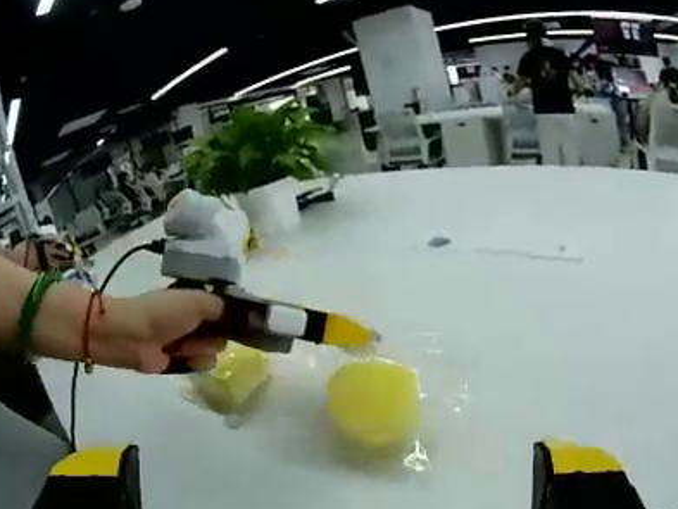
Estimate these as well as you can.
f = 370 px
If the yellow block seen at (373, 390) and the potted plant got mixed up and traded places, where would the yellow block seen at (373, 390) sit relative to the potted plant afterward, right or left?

Left.

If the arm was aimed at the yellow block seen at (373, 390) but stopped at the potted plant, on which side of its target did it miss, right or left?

Left.

